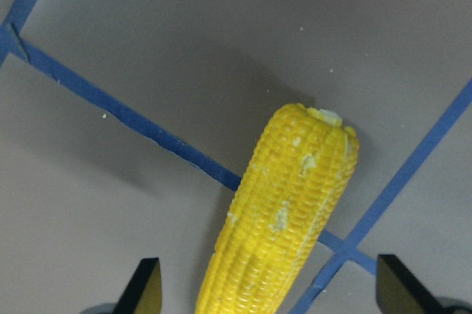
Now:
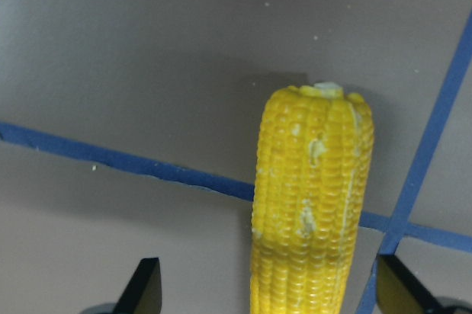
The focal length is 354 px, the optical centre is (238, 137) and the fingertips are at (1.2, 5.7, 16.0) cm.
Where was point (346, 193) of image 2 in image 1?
[319, 206]
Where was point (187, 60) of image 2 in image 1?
[220, 51]
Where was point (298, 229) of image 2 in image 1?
[271, 223]
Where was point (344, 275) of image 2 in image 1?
[294, 275]
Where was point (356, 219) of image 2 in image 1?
[319, 230]
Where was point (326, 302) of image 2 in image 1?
[273, 292]
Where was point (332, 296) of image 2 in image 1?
[279, 289]
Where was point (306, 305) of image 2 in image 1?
[256, 290]
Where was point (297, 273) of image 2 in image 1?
[257, 261]
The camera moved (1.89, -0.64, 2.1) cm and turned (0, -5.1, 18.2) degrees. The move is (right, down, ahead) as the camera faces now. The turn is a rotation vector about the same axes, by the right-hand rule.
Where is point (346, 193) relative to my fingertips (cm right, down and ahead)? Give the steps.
Same point in image 1: (319, 206)
Lens distortion: small
With the camera's turn undone = (319, 206) rotated by (0, 5.1, -18.2) degrees = (371, 173)
Parallax in x = 371 − 346 = 25 px
Pixels from centre = 371 − 238 = 133 px
Depth = (focal length × move right − pixels from centre × move ahead) ÷ parallax = (354 × 1.89 − 133 × 2.1) ÷ 25 = (669.06 − 279.3) ÷ 25 = 389.76 ÷ 25 = 15.6 cm
Right of the camera = (x − centre x) × depth ÷ focal length = (346 − 238) × 15.6 ÷ 354 = 4.8 cm
Down from the camera = (y − centre y) × depth ÷ focal length = (193 − 137) × 15.6 ÷ 354 = 2.5 cm
From the fingertips = (right, down, depth) − fingertips = (4.8, 2.5, 15.6) − (1.2, 5.7, 16.0) = (3.6, -3.2, -0.4) cm
Between the fingers? no
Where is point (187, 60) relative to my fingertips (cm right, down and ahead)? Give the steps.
Same point in image 1: (220, 51)
Lens distortion: small
With the camera's turn undone = (220, 51) rotated by (0, 5.1, -18.2) degrees = (225, 56)
Parallax in x = 225 − 187 = 38 px
Pixels from centre = 225 − 238 = -13 px
Depth = (focal length × move right − pixels from centre × move ahead) ÷ parallax = (354 × 1.89 − (-13) × 2.1) ÷ 38 = (669.06 − (-27.3)) ÷ 38 = 696.36 ÷ 38 = 18.3 cm
Right of the camera = (x − centre x) × depth ÷ focal length = (187 − 238) × 18.3 ÷ 354 = -2.6 cm
Down from the camera = (y − centre y) × depth ÷ focal length = (60 − 137) × 18.3 ÷ 354 = -4.0 cm
From the fingertips = (right, down, depth) − fingertips = (-2.6, -4.0, 18.3) − (1.2, 5.7, 16.0) = (-3.8, -9.7, 2.3) cm
Between the fingers? no
